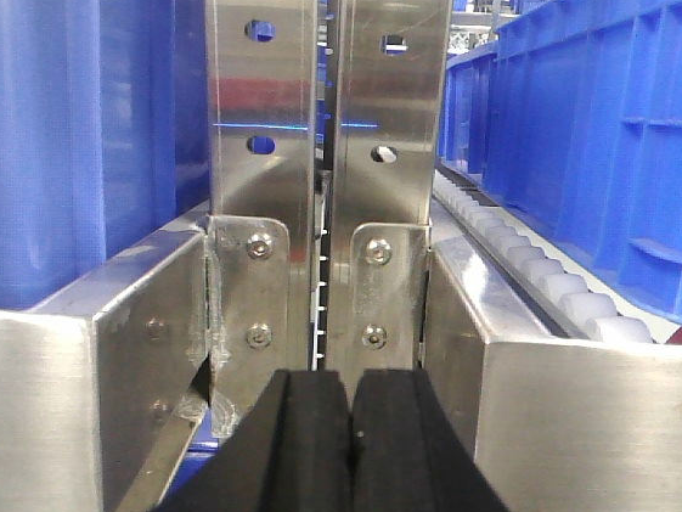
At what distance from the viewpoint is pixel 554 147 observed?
406 millimetres

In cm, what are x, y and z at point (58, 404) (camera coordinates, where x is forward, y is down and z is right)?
(17.3, 4.2, -8.0)

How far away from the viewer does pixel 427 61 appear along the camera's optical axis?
10.14 inches

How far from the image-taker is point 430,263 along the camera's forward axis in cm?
28.6

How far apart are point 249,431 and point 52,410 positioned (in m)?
0.11

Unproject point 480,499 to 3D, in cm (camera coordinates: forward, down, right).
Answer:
(7.5, 3.0, 1.7)

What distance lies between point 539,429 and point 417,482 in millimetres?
118

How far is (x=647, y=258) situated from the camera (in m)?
0.27

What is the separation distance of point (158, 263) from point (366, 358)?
0.366 ft

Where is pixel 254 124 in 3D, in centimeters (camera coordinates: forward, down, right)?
(26.7, -5.9, -3.9)

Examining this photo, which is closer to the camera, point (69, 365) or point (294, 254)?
point (69, 365)

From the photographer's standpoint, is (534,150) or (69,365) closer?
(69,365)

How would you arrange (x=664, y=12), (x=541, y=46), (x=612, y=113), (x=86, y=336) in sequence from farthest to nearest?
1. (x=541, y=46)
2. (x=612, y=113)
3. (x=664, y=12)
4. (x=86, y=336)

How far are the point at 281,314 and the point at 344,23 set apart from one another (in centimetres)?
13.3

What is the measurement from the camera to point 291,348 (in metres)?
0.29

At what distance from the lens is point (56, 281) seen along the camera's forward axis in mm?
231

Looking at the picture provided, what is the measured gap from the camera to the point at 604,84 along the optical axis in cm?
32.2

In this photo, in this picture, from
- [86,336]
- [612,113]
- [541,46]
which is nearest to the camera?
[86,336]

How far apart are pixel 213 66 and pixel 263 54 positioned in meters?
0.02

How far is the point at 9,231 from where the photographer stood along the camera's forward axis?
0.680 ft

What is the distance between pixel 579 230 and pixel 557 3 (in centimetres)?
15.7

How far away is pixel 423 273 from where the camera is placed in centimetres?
28.7

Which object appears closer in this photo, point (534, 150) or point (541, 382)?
point (541, 382)
